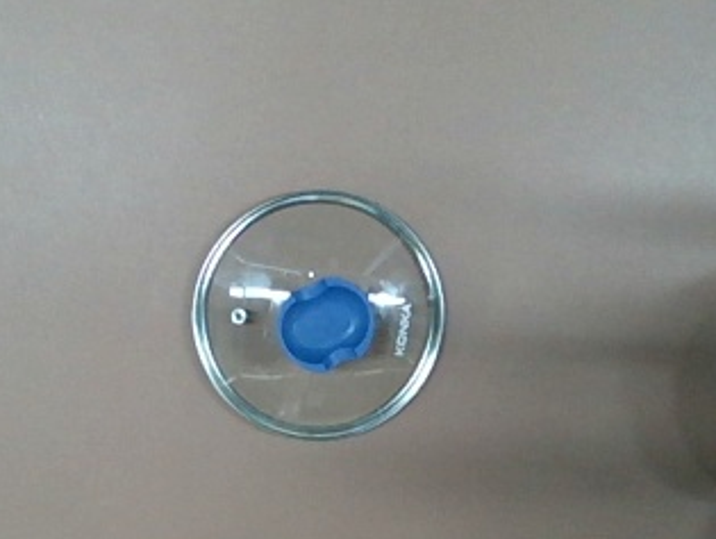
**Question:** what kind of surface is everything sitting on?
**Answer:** plain brownish-grey flat surface

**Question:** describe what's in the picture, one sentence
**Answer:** A round clear glass lid with a metal rim and a blue knob, marked KONKA, lies on a plain brownish-grey surface.

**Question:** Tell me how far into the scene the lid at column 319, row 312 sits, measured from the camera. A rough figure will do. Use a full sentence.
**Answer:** The estimated depth of the lid at column 319, row 312 from the camera is 569 mm.

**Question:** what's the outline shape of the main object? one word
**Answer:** Round

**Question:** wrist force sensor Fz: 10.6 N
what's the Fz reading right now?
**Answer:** 10.6 N

